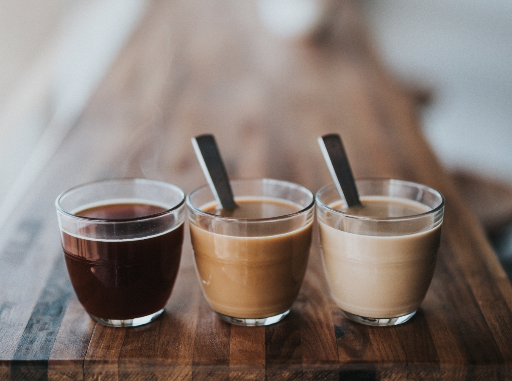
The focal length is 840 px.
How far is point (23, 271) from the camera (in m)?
0.629
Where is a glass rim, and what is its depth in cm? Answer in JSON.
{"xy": [118, 181], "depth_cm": 59.3}
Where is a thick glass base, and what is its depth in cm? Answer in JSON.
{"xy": [128, 321], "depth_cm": 55.3}
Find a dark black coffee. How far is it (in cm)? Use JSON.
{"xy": [123, 267], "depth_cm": 53.1}
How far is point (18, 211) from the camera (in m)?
0.729
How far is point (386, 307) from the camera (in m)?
0.547
